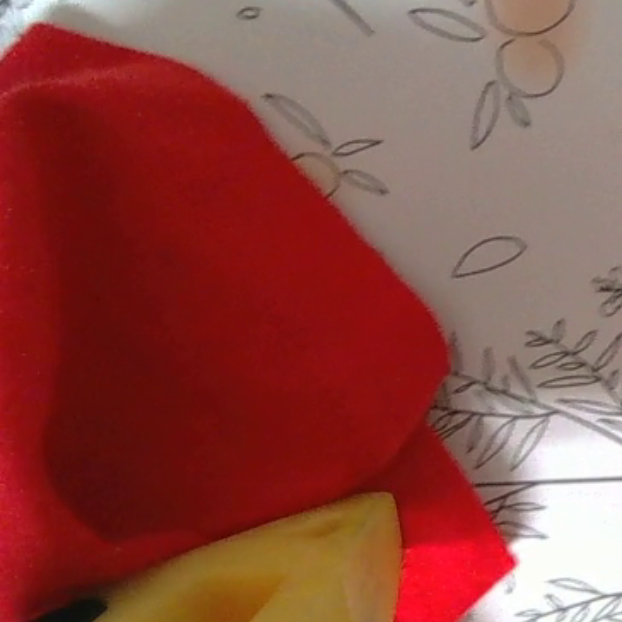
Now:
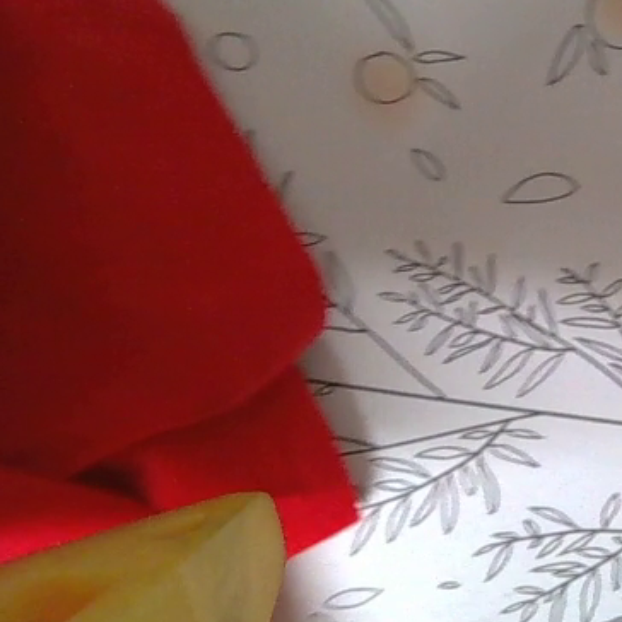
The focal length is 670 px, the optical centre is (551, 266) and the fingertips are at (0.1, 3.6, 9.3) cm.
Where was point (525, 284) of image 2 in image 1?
[492, 355]
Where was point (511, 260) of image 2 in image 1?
[473, 334]
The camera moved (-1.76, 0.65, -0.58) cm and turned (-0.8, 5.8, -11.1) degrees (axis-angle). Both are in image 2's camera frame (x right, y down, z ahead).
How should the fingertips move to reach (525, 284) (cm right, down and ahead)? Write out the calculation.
In image 1: (492, 355)
Lens distortion: small
Corrected for the turn = (492, 355) rotated by (0.8, -5.8, 11.1) degrees = (408, 327)
Disparity in x = 408 − 525 = -117 px
Pixels from centre = 408 − 551 = -143 px
Depth = (focal length × move right − pixels from centre × move ahead) / disparity = (670 × (-1.76) − (-143) × (-0.58)) / (-117) = (-1179.2 − 82.94) / (-117) = -1262.14 / (-117) = 10.8 cm
Right of the camera = (x − centre x) × depth / focal length = (525 − 551) × 10.8 / 670 = -0.4 cm
Down from the camera = (y − centre y) × depth / focal length = (284 − 266) × 10.8 / 670 = 0.3 cm
From the fingertips = (right, down, depth) − fingertips = (-0.4, 0.3, 10.8) − (0.1, 3.6, 9.3) = (-0.5, -3.3, 1.5) cm
Is that point where the fingertips would close? no
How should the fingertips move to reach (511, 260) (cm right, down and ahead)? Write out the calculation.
In image 1: (473, 334)
Lens distortion: small
Corrected for the turn = (473, 334) rotated by (0.8, -5.8, 11.1) degrees = (393, 303)
Disparity in x = 393 − 511 = -118 px
Pixels from centre = 393 − 551 = -158 px
Depth = (focal length × move right − pixels from centre × move ahead) / disparity = (670 × (-1.76) − (-158) × (-0.58)) / (-118) = (-1179.2 − 91.64) / (-118) = -1270.84 / (-118) = 10.8 cm
Right of the camera = (x − centre x) × depth / focal length = (511 − 551) × 10.8 / 670 = -0.6 cm
Down from the camera = (y − centre y) × depth / focal length = (260 − 266) × 10.8 / 670 = -0.1 cm
From the fingertips = (right, down, depth) − fingertips = (-0.6, -0.1, 10.8) − (0.1, 3.6, 9.3) = (-0.7, -3.7, 1.5) cm
Is that point where the fingertips would close? no
